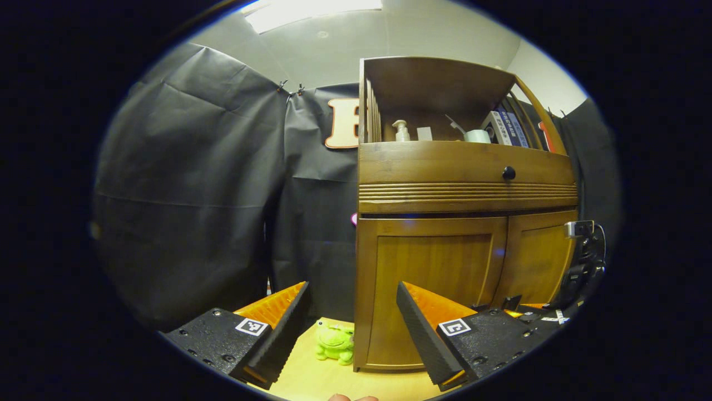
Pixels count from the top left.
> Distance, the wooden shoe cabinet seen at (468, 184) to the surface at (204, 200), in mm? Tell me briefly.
About 593 millimeters apart.
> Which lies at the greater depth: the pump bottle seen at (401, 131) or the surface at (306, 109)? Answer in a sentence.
The surface at (306, 109) is deeper.
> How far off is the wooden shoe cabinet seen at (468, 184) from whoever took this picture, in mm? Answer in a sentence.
It's roughly 252 millimeters from the lens.
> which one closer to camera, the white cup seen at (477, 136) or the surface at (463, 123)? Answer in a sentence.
Pretty sure it's the white cup seen at (477, 136).
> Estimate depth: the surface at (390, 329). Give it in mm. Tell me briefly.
269 millimeters, roughly.
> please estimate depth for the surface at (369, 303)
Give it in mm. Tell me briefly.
283 millimeters.
